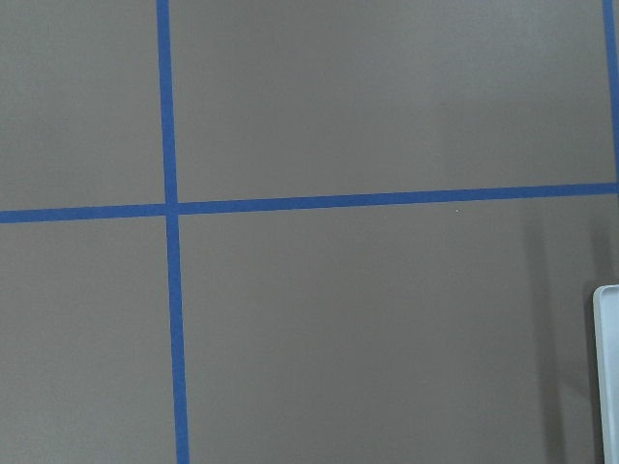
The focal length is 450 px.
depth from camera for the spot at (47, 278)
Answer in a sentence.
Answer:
The estimated depth of the spot at (47, 278) from the camera is 35.9 cm.
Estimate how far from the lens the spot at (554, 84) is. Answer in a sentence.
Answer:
The estimated depth of the spot at (554, 84) from the camera is 40.4 cm.
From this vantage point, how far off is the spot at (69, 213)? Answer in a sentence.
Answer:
Measured from the camera, the spot at (69, 213) is 36.2 cm away.
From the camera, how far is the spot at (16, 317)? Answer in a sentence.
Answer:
From the viewpoint of this photo, the spot at (16, 317) is 35.6 cm away.
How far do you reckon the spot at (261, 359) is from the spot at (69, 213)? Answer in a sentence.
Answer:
The Euclidean distance from the spot at (261, 359) to the spot at (69, 213) measures 19.6 cm.
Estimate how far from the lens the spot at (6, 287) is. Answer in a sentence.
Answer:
Along the camera's viewing axis, the spot at (6, 287) is 35.6 cm out.
